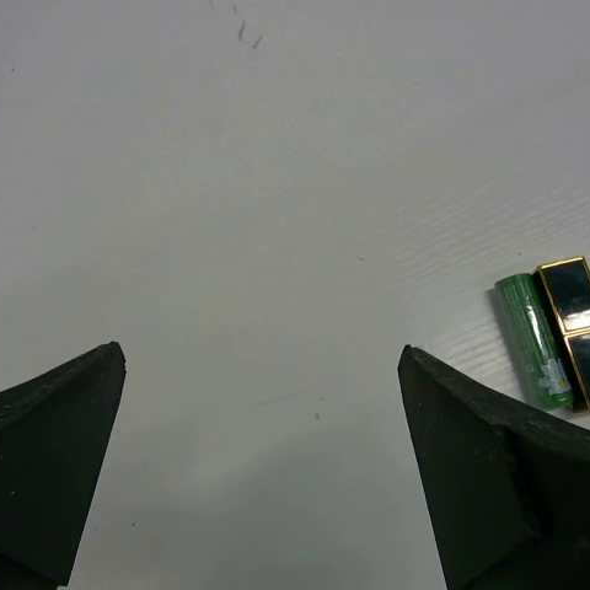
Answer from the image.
Give the green tube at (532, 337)'s coordinates in the camera frame, in cm, with axes x right, y down, z forward.
(12.5, 2.1, 23.9)

